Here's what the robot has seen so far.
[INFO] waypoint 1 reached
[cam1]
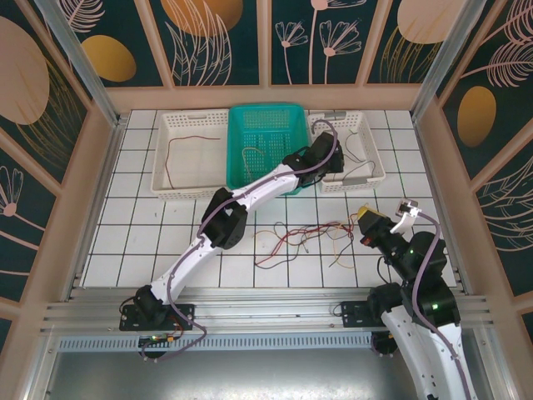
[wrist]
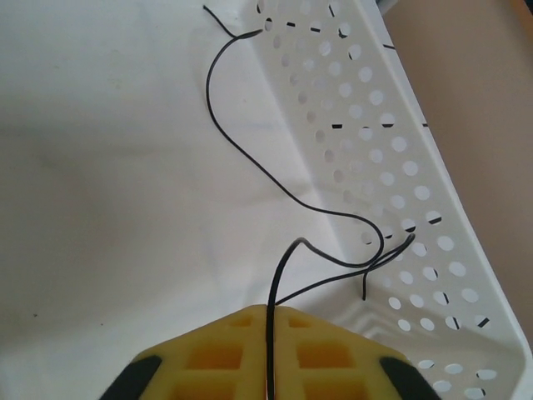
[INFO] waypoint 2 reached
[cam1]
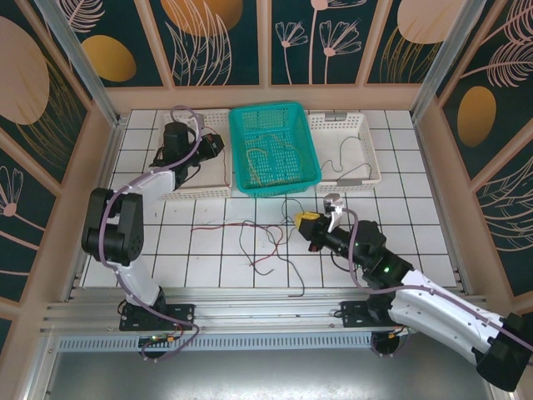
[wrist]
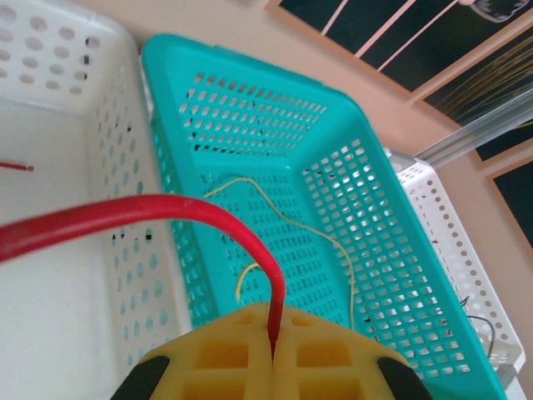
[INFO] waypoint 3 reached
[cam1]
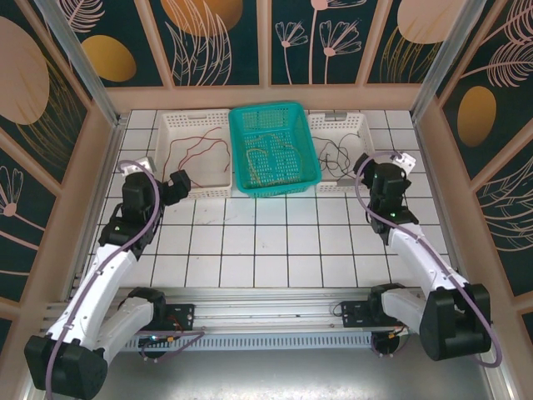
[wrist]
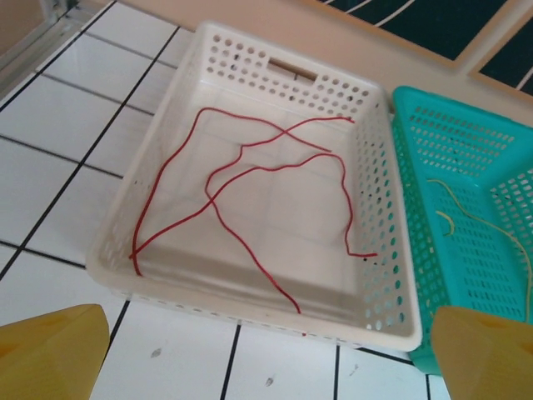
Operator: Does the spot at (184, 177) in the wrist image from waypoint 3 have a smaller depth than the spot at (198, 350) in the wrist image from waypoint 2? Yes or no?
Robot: no
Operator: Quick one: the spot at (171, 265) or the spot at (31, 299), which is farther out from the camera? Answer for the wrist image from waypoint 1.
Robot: the spot at (171, 265)
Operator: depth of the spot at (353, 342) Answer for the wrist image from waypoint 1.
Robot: 2.8in
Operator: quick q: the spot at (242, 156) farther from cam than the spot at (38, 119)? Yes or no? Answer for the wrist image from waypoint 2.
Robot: yes
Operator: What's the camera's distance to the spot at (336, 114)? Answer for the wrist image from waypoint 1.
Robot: 8.4in
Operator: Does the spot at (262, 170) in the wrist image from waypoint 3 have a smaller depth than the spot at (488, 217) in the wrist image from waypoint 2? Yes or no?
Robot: yes
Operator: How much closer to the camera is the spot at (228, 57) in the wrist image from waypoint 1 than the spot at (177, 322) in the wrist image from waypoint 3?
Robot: 2.3in
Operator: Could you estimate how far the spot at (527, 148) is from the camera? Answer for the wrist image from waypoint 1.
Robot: 13.5in
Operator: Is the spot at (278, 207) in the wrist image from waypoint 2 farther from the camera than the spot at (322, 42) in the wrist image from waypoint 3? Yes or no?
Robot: no
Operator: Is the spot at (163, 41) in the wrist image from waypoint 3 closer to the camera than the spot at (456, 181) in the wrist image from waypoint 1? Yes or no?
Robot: no
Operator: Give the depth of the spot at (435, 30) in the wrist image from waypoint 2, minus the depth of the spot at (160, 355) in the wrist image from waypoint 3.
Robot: 6.0in
